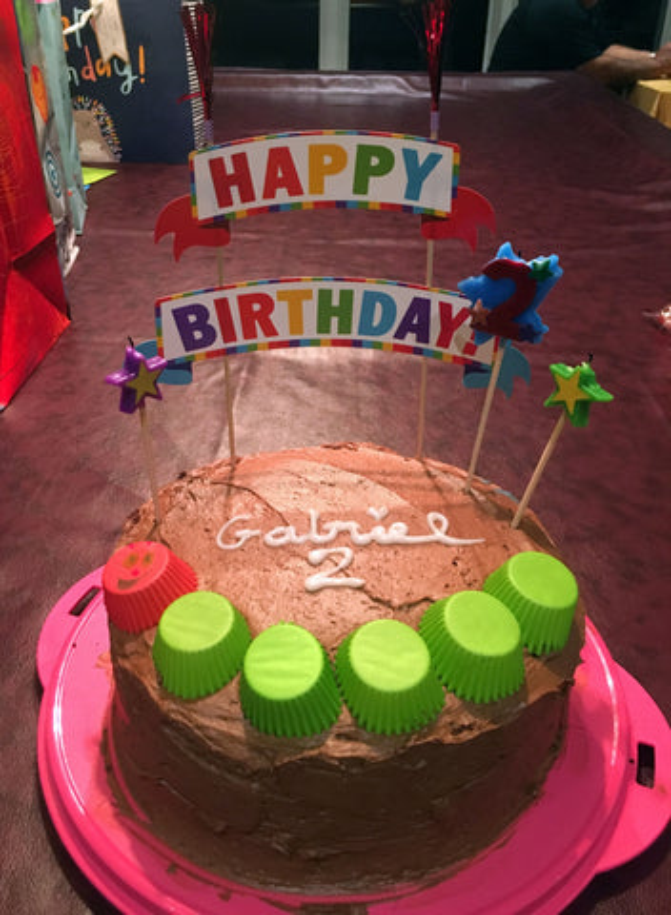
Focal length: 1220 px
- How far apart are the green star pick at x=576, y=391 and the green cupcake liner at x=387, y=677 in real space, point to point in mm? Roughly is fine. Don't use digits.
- One hundred sixty-one millimetres.
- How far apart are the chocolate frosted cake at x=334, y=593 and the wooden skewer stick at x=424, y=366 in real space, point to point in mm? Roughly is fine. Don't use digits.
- One hundred forty-one millimetres.
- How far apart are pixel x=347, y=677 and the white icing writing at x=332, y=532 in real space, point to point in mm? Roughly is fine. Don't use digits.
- Ninety-seven millimetres.
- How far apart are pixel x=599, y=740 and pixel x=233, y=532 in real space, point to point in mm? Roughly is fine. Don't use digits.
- Two hundred twenty millimetres.
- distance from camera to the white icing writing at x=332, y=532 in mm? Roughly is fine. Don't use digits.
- Six hundred twenty-four millimetres.
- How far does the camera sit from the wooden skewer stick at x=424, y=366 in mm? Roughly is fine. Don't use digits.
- Six hundred fifty-nine millimetres.
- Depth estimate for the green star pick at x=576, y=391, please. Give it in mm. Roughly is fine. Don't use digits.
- Five hundred seventy-four millimetres.
